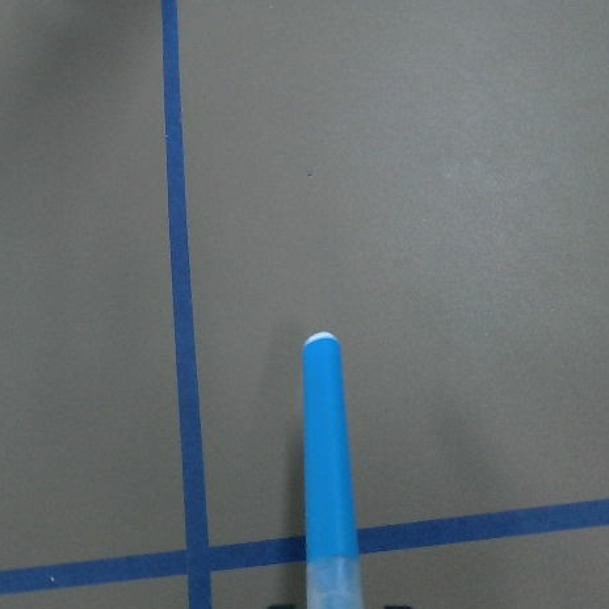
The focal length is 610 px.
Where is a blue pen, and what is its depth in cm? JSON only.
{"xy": [334, 584], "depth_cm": 16.4}
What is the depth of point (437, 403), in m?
0.27
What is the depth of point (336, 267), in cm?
30.6
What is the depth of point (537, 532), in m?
0.25
